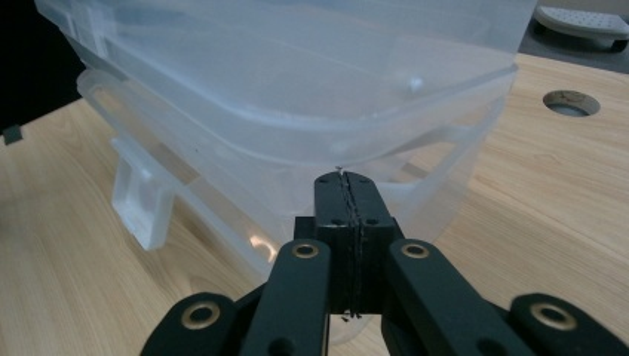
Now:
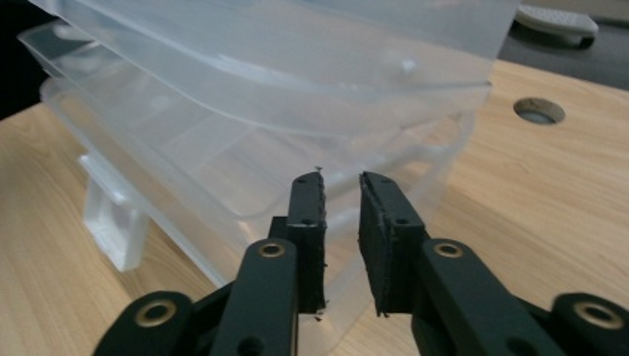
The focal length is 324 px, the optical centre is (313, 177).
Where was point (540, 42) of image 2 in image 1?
[568, 46]
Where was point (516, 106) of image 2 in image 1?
[546, 99]
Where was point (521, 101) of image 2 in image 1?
[551, 94]
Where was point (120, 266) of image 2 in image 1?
[146, 245]
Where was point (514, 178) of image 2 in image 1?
[545, 170]
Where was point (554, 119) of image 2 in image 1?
[587, 112]
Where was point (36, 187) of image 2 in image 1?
[68, 177]
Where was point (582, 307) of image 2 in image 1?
on the gripper
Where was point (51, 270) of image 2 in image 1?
[80, 253]
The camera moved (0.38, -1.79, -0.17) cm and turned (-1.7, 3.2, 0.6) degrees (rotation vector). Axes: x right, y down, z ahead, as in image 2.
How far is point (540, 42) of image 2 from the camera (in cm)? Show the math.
In image 1: (568, 46)
Lens distortion: small
Corrected for the turn = (568, 46) rotated by (1.7, -3.2, -0.6) degrees = (541, 38)
Shift in y = 38 - 42 = -4 px, too small to triangulate
Estimated depth ≈ 156.6 cm
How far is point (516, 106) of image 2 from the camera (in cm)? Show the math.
In image 1: (546, 99)
Lens distortion: small
Corrected for the turn = (546, 99) rotated by (1.7, -3.2, -0.6) degrees = (520, 90)
Shift in y = 90 - 106 = -16 px
Pixels from centre = 90 - 177 = -87 px
Depth = (focal length * move down - pixels from centre * move ahead) / shift = (324 * (-1.79) - (-87) * (-0.17)) / (-16) = (-579.96 - 14.79) / (-16) = -594.75 / (-16) = 37.2 cm
